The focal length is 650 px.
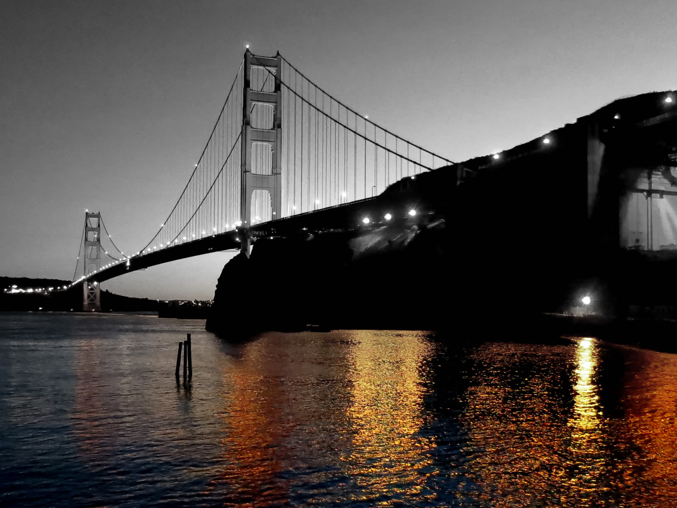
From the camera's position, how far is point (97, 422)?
1474 centimetres

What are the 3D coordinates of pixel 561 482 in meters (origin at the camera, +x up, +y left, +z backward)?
(-3.18, -3.10, -9.02)

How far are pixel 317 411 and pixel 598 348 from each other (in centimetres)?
2171

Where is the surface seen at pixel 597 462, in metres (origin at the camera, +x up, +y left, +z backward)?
(-3.28, -4.06, -10.20)

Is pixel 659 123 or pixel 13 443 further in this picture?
pixel 659 123

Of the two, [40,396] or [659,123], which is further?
[659,123]

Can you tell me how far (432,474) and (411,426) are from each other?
396 centimetres

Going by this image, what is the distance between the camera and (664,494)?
833 centimetres

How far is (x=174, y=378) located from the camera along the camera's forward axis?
24.4 m

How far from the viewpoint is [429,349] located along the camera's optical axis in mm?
34587

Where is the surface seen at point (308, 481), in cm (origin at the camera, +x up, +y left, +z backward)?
(-322, 42, -913)

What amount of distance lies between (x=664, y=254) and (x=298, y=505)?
35442 mm

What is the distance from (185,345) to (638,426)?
57.7 feet

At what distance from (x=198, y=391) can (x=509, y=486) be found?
43.8ft

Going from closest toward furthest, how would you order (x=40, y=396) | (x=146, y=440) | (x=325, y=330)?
(x=146, y=440) < (x=40, y=396) < (x=325, y=330)

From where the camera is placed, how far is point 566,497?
8265 millimetres

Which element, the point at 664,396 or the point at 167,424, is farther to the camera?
the point at 664,396

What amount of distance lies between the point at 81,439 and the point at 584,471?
30.4 feet

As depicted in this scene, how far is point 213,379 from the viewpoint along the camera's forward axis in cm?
2362

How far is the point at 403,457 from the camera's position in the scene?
1065 centimetres

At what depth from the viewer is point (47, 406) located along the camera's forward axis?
57.2 ft

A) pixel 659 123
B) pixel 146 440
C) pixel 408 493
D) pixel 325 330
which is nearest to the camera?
pixel 408 493

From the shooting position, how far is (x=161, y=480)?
9263 millimetres
